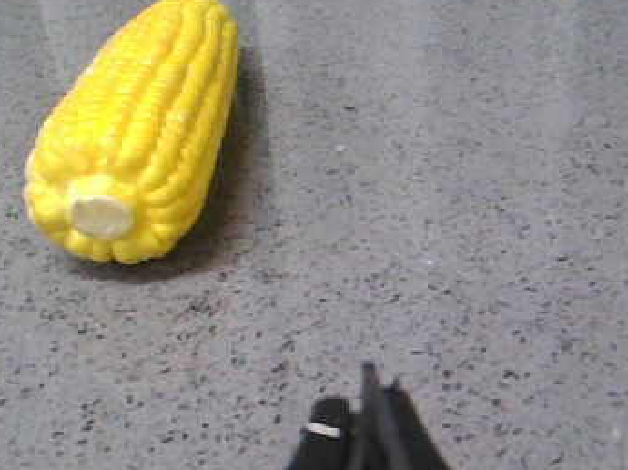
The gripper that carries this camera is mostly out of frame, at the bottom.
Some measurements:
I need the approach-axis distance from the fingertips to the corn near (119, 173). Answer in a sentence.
Measured along the approach axis, the fingertips are short of the corn near (119, 173) by 13.2 centimetres.
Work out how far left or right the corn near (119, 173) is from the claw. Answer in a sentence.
The left/right gap between the gripper fingers and the corn near (119, 173) measures 6.6 centimetres to the left.
